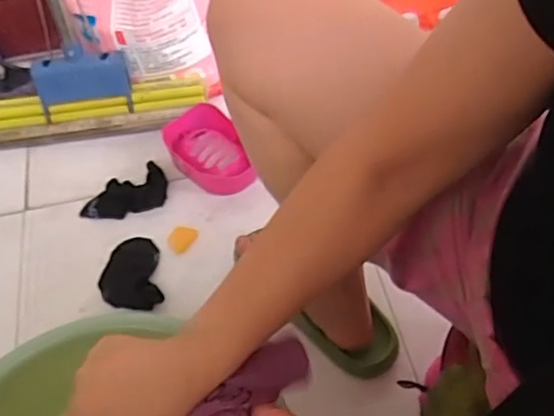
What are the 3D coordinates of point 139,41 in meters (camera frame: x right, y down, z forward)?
(-0.205, -0.249, 0.875)

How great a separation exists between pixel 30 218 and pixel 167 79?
300 mm

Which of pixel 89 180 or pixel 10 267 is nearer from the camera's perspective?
pixel 10 267

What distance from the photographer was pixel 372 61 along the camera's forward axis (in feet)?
1.737

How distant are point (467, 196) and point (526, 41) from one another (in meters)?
0.203

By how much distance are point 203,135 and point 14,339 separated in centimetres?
39.5

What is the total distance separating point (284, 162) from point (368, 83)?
10.5 cm

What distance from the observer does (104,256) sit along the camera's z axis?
0.817 meters

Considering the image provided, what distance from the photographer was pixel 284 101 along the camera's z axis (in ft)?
1.741

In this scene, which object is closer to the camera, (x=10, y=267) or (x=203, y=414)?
(x=203, y=414)

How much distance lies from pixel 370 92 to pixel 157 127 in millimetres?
501

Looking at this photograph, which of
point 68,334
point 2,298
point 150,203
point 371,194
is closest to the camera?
point 371,194

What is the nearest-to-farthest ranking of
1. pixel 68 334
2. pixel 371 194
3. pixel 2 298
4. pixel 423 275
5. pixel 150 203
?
pixel 371 194
pixel 423 275
pixel 68 334
pixel 2 298
pixel 150 203

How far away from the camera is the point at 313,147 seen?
545 millimetres

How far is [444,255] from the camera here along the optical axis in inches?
19.60

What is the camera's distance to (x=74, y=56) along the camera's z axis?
2.796 ft

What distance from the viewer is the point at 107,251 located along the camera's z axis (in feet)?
2.707

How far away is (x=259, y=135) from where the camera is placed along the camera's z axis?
534mm

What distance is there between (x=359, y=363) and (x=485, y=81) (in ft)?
1.490

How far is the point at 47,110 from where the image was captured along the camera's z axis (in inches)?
35.56

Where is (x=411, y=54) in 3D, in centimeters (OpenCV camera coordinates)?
(12.0, -13.7, 52.3)

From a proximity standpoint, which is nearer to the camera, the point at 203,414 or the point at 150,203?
the point at 203,414

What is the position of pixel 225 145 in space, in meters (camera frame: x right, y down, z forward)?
(-0.080, -0.096, 0.896)
